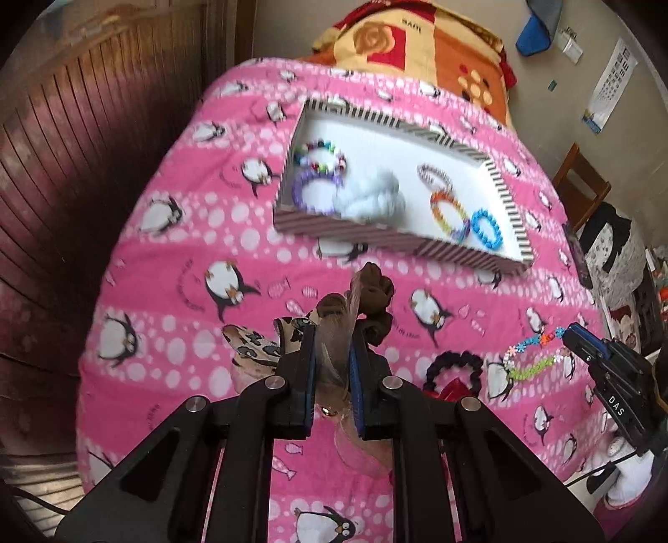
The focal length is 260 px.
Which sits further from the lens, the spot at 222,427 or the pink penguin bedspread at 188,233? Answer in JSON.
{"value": "pink penguin bedspread at 188,233"}
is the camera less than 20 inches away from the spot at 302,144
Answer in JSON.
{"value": true}
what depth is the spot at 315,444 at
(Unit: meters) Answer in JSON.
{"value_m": 0.168}
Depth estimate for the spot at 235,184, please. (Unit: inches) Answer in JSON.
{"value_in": 10.1}
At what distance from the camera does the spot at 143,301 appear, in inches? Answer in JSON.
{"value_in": 7.2}
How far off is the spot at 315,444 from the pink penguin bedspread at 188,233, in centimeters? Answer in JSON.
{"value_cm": 21.9}
